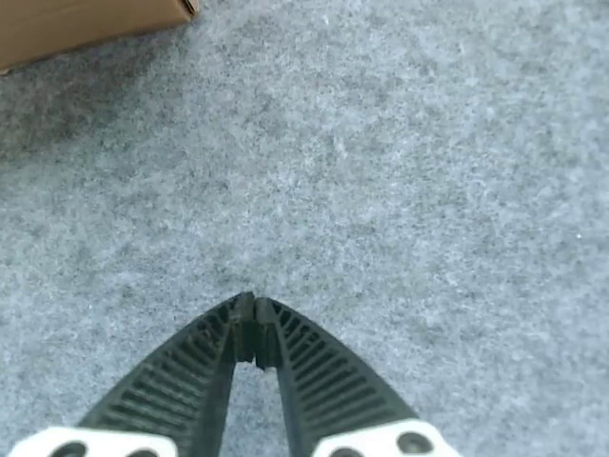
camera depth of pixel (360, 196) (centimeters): 13.6
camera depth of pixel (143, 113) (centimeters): 15.4
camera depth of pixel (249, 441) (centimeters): 13.1
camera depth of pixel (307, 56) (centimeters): 14.5
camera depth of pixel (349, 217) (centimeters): 13.6
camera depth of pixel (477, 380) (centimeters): 12.4
